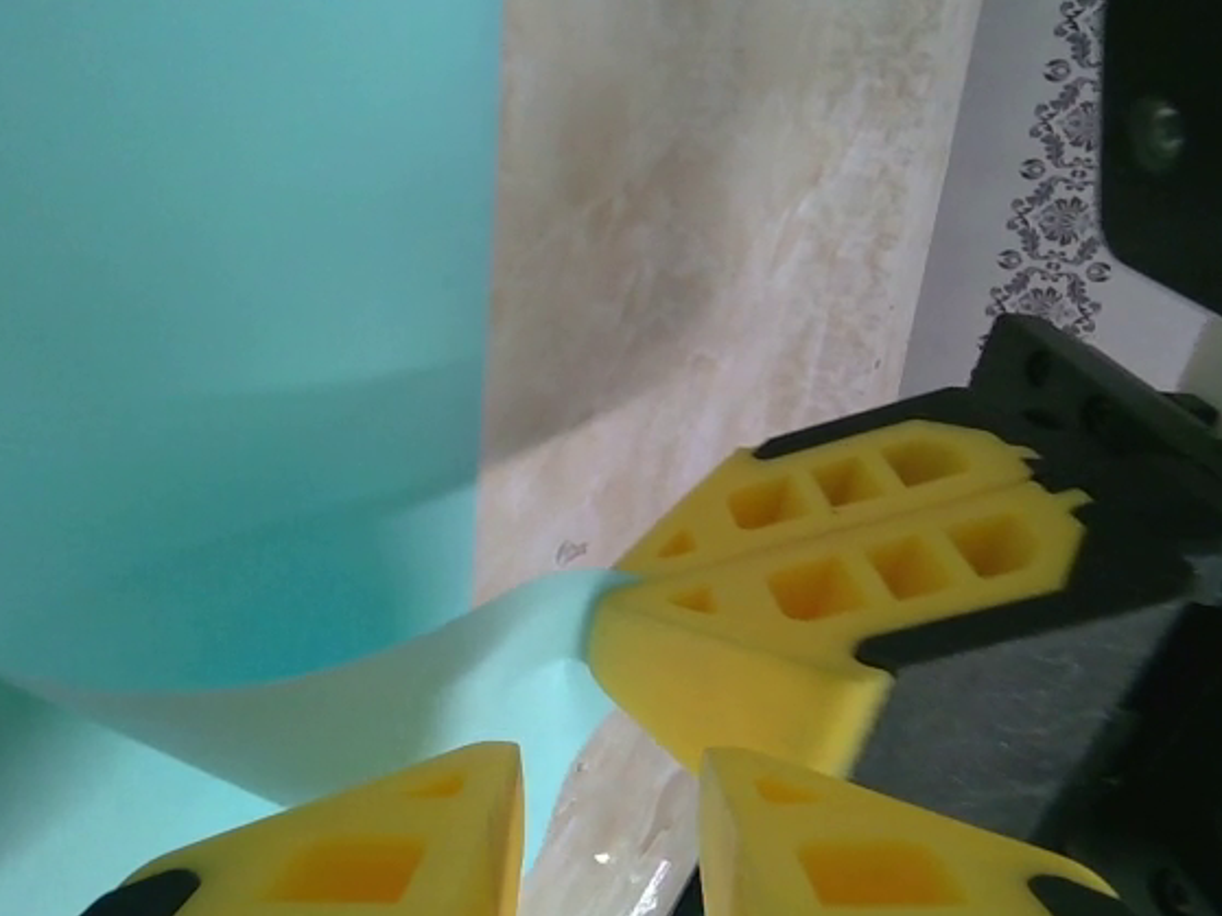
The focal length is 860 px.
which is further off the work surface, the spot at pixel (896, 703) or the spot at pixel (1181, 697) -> spot at pixel (1181, 697)
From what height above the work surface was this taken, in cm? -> 7.7
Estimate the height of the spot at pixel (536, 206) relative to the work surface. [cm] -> 0.0
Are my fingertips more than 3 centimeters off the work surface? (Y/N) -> Y
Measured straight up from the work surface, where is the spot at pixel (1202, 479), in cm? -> 9.9
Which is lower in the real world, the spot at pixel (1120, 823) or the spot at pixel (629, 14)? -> spot at pixel (629, 14)
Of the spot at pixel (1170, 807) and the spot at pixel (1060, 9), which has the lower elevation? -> spot at pixel (1060, 9)
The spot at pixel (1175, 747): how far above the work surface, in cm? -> 10.6
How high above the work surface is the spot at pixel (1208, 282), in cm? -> 9.4
